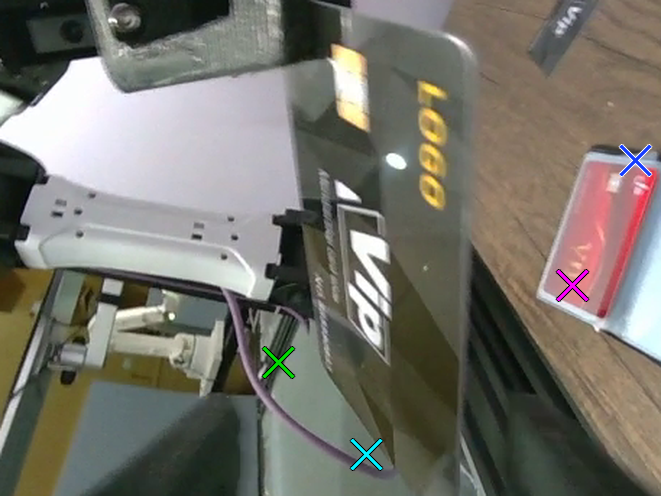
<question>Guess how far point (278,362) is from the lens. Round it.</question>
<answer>About 1.02 meters</answer>
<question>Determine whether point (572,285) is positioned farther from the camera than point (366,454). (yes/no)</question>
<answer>No</answer>
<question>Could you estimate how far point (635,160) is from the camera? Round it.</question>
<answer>About 0.30 meters</answer>
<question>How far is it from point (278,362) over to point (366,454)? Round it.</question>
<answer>About 0.46 meters</answer>
